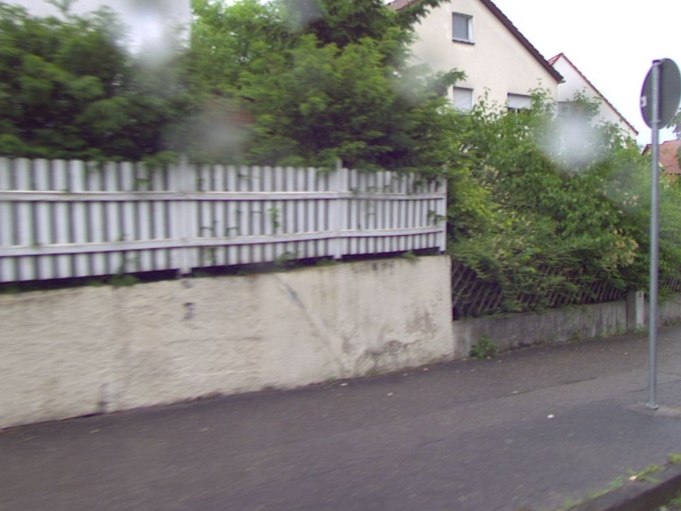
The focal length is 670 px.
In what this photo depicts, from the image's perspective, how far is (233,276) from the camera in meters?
5.95

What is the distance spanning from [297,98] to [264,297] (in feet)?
6.92

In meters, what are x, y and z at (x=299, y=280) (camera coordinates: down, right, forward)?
(0.24, -0.40, 6.45)

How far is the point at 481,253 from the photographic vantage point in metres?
8.39

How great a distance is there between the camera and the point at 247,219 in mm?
6084

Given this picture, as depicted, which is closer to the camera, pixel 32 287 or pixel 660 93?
pixel 32 287

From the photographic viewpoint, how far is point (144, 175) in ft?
18.6

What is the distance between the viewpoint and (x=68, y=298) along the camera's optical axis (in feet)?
16.2

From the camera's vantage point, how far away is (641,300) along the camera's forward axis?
11.8 m

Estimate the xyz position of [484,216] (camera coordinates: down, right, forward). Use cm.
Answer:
(-51, 194, 928)

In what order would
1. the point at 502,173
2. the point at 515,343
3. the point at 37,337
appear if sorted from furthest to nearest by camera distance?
the point at 502,173 > the point at 515,343 > the point at 37,337

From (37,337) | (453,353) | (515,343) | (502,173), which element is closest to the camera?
(37,337)

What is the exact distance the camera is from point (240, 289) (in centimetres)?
599

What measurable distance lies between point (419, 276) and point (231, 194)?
275 centimetres

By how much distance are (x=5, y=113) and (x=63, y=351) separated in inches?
73.5

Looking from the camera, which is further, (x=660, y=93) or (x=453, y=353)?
(x=453, y=353)

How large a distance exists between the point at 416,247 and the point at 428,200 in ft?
1.81

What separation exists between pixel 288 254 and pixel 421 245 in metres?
3.08

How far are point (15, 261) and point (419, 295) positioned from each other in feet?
14.1

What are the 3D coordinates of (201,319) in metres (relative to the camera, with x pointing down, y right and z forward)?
(0.52, -1.20, 5.75)

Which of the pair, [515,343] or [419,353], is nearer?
[419,353]

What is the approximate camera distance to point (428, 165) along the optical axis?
834 centimetres

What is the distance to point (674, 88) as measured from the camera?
19.6 ft
